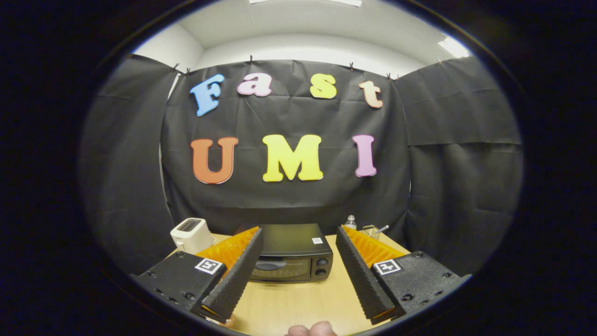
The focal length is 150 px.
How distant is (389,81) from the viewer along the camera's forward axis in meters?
0.915

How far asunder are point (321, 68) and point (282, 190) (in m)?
1.053

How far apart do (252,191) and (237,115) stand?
539 millimetres

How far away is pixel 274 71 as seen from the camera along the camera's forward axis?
33.39 inches

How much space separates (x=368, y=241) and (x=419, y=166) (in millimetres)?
1051

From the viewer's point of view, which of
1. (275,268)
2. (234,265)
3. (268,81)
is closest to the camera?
(234,265)

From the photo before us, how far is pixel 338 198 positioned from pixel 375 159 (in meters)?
0.381

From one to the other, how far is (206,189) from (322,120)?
0.859m

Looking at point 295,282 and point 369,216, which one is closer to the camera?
point 295,282

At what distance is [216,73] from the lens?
74.6 cm

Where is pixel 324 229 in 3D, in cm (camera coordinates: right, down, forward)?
(13.3, 41.9, 85.3)

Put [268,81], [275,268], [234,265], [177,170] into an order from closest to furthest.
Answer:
[234,265] → [275,268] → [177,170] → [268,81]

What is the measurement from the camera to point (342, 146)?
2.965ft

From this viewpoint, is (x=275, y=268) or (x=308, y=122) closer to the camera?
(x=275, y=268)

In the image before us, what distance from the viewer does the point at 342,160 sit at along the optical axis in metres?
0.895

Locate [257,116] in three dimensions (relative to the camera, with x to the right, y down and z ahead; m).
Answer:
(-0.275, -0.374, 0.835)

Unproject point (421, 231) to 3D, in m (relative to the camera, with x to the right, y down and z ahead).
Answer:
(0.849, 0.497, 0.718)

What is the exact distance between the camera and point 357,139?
89.3 cm

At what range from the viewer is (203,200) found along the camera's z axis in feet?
2.412

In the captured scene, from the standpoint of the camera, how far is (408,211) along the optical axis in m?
0.890

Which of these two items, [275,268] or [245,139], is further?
[245,139]

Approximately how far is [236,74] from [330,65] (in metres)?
0.737

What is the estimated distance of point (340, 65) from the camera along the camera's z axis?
0.897 metres
